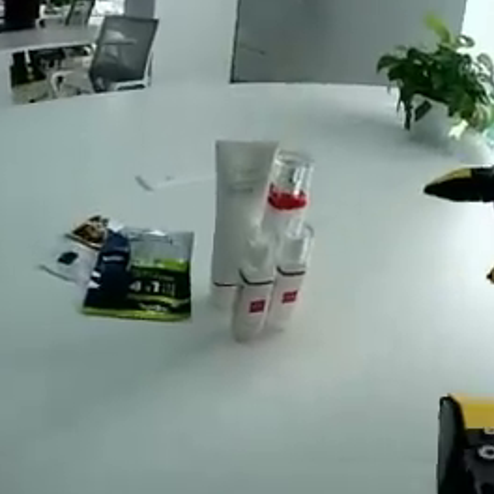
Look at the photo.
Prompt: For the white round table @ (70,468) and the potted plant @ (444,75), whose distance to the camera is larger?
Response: the potted plant

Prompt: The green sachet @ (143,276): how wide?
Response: 4.7 in

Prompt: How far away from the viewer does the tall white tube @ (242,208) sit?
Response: 14.1 in

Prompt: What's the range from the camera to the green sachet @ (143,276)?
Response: 17.8 in

